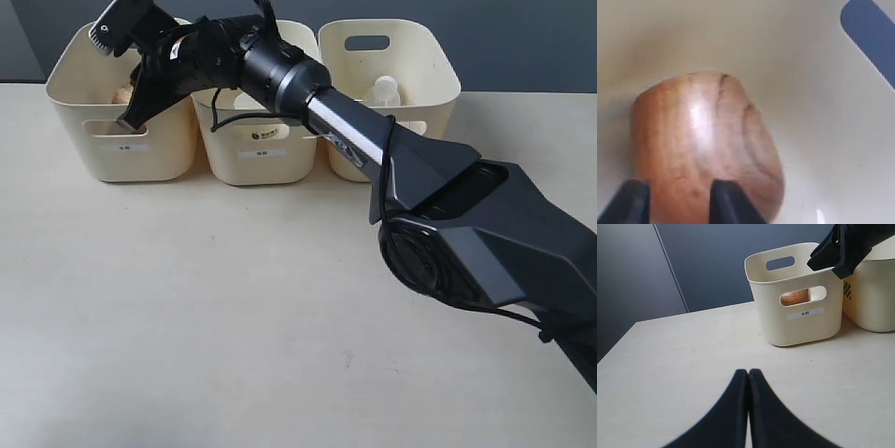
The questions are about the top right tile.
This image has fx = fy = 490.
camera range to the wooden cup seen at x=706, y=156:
0.258 metres
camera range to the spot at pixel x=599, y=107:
0.308 metres
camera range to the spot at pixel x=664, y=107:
0.275 metres
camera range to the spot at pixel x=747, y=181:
0.260 metres
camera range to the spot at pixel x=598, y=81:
0.295 metres
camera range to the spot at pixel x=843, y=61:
0.346 metres
